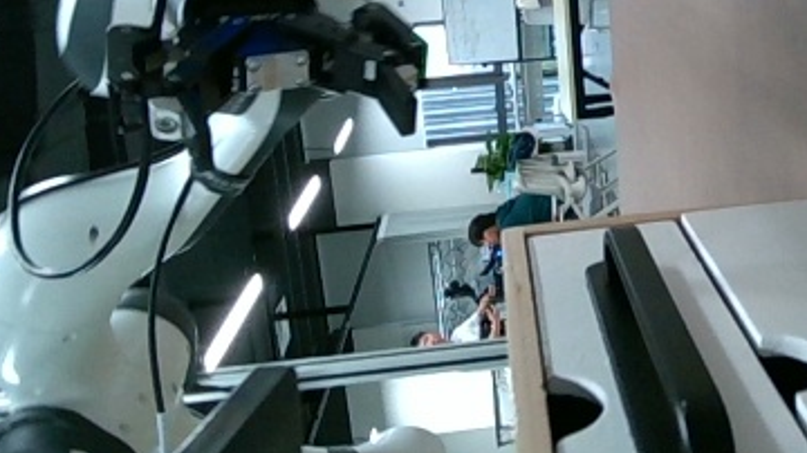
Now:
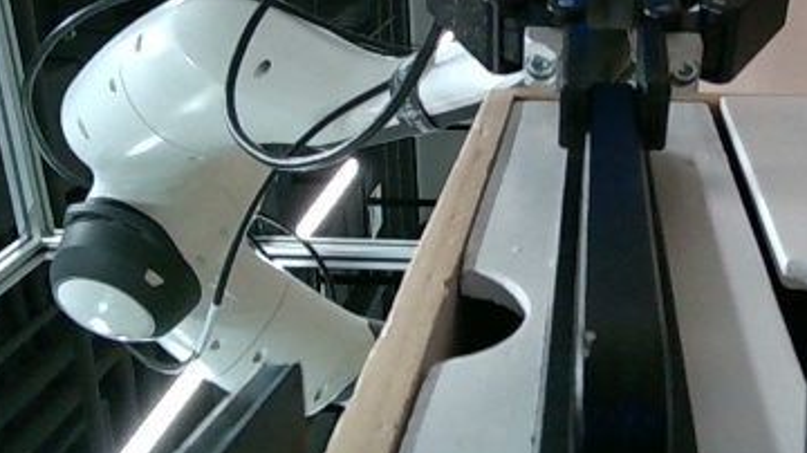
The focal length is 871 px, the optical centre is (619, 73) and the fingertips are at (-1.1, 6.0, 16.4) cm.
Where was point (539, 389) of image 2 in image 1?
[633, 445]
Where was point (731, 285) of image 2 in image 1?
[730, 359]
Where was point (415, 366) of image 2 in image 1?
[548, 443]
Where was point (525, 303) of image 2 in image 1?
[600, 393]
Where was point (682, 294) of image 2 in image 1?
[711, 368]
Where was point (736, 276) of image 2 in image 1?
[731, 352]
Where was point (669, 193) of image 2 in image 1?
[677, 298]
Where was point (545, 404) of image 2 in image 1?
out of view
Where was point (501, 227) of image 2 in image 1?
[560, 341]
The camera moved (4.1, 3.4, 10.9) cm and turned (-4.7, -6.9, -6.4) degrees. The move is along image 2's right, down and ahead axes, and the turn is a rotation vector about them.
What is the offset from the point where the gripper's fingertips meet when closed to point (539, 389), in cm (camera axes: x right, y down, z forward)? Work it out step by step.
In image 1: (633, 445)
Lens distortion: small
Without the rotation = (633, 445) rotated by (4.7, 6.9, 6.4) degrees = (700, 370)
Parallax in x = 700 - 539 = 161 px
Pixels from centre = 700 - 619 = 81 px
Depth = (focal length × move right - pixels from centre × move ahead) / parallax = (871 × 4.1 - 81 × 10.9) / 161 = (3571.1 - 882.9) / 161 = 2688.2 / 161 = 16.7 cm
Right of the camera = (x - centre x) × depth / focal length = (539 - 619) × 16.7 / 871 = -1.5 cm
Down from the camera = (y - centre y) × depth / focal length = (389 - 73) × 16.7 / 871 = 6.1 cm
Offset = (right, down, depth) - fingertips = (-1.5, 6.1, 16.7) - (-1.1, 6.0, 16.4) = (-0.4, 0.1, 0.3) cm
Between the fingers? yes
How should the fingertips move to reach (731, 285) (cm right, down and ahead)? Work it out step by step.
In image 1: (730, 359)
Lens distortion: small
Without the rotation = (730, 359) rotated by (4.7, 6.9, 6.4) degrees = (806, 303)
Parallax in x = 806 - 731 = 75 px
Pixels from centre = 806 - 619 = 187 px
Depth = (focal length × move right - pixels from centre × move ahead) / parallax = (871 × 4.1 - 187 × 10.9) / 75 = (3571.1 - 2038.3) / 75 = 1532.8 / 75 = 20.4 cm
Right of the camera = (x - centre x) × depth / focal length = (731 - 619) × 20.4 / 871 = 2.6 cm
Down from the camera = (y - centre y) × depth / focal length = (285 - 73) × 20.4 / 871 = 5.0 cm
Offset = (right, down, depth) - fingertips = (2.6, 5.0, 20.4) - (-1.1, 6.0, 16.4) = (3.7, -1.0, 4.0) cm
Between the fingers? no
